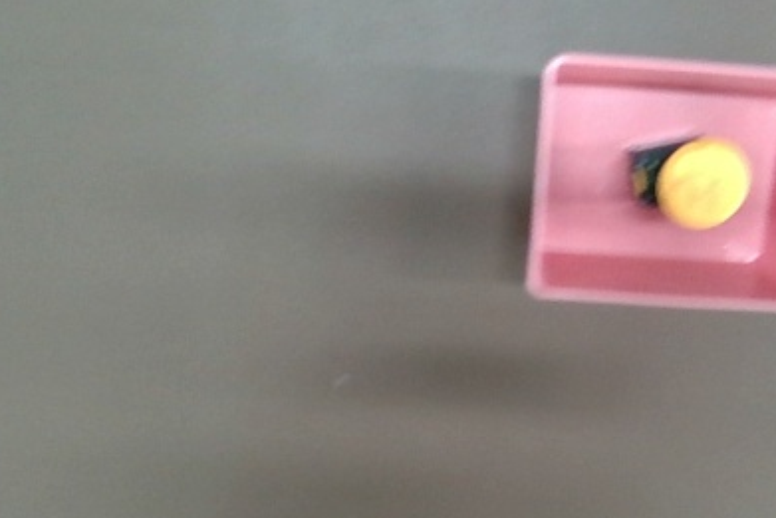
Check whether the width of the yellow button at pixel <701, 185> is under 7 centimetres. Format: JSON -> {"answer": true}
